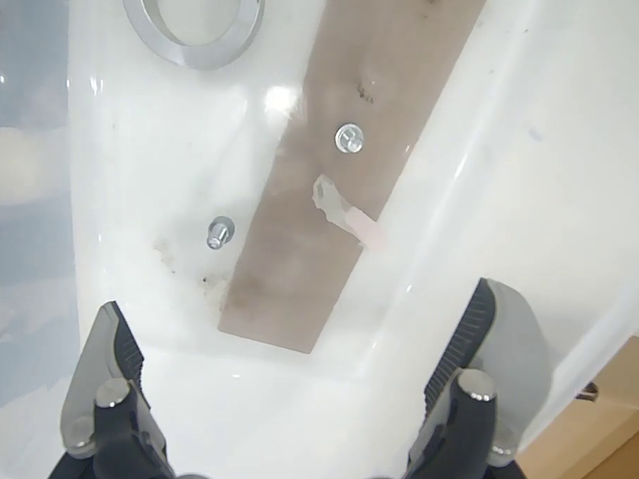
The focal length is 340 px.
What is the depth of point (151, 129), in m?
0.147
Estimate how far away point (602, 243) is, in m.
0.182
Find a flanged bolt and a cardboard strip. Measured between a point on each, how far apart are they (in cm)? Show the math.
Flanged bolt: at (348, 138), depth ≈ 15.0 cm
Cardboard strip: at (384, 69), depth ≈ 13.7 cm
Difference in the image plane ≈ 2.7 cm
Depth difference = 15.0 − 13.7 = 1.3 cm
Total distance = √(difference in the image plane² + depth difference²) = √(2.7² + 1.3²) = 3.0 cm
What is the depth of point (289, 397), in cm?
24.9
